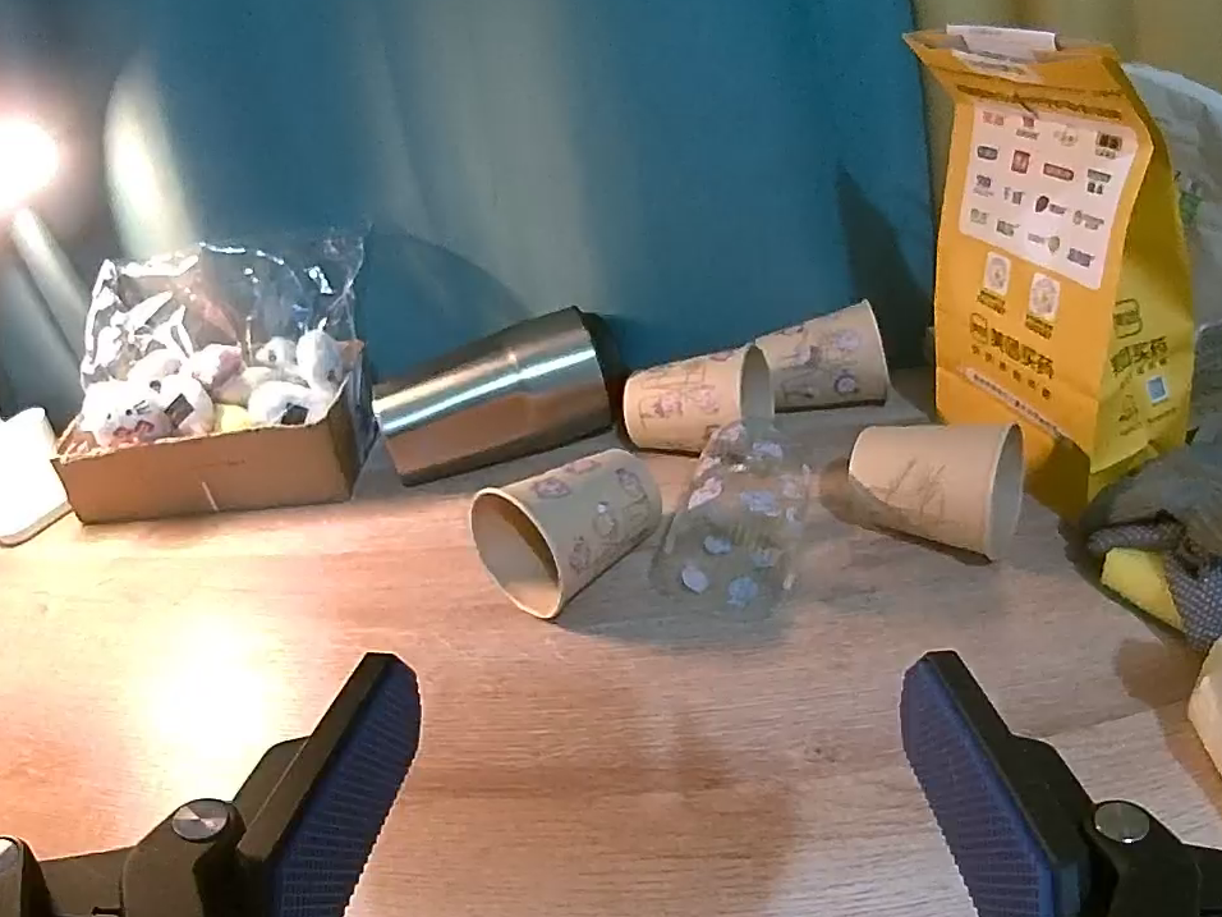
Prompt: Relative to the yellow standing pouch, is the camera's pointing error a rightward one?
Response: no

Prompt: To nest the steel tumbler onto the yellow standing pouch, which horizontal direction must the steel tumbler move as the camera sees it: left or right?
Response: right

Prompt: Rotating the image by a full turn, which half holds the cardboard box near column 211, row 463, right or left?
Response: left

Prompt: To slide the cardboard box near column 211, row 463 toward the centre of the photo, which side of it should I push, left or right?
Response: left

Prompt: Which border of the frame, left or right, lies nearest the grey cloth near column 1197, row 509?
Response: right

